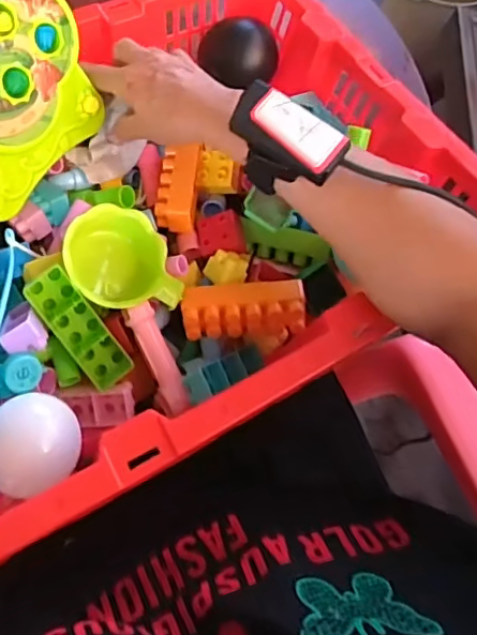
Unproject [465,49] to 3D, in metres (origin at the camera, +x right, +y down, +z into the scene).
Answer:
(0.399, -0.469, 1.023)

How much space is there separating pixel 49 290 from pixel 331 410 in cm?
28.1

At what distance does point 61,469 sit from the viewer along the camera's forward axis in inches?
14.54

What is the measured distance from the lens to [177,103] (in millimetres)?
410

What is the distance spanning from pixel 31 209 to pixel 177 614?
0.277 m

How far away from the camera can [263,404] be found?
362 mm

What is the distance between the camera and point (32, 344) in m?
0.385

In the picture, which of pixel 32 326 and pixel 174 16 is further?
pixel 174 16

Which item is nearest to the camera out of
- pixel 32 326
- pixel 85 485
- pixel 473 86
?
pixel 85 485

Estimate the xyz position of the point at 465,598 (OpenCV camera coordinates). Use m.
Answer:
(0.092, 0.111, 0.290)

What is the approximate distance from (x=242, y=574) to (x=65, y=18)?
14.56 inches

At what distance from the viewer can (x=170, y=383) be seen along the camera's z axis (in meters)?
0.431

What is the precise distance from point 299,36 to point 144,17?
0.449 ft

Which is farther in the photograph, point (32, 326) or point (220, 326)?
point (220, 326)

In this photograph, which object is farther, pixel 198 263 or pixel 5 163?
pixel 198 263

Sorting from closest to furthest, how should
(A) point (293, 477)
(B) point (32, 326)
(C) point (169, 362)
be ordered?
(B) point (32, 326), (C) point (169, 362), (A) point (293, 477)

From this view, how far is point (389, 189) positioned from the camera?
36.0 centimetres

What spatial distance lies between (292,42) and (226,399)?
0.326 m

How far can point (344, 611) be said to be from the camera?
0.954 feet

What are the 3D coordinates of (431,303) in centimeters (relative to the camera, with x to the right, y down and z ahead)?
(11.0, -1.1, 36.6)

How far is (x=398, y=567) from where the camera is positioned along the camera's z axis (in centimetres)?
31.9

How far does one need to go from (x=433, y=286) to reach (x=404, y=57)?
0.439m

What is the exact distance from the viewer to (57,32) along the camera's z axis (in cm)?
40.2
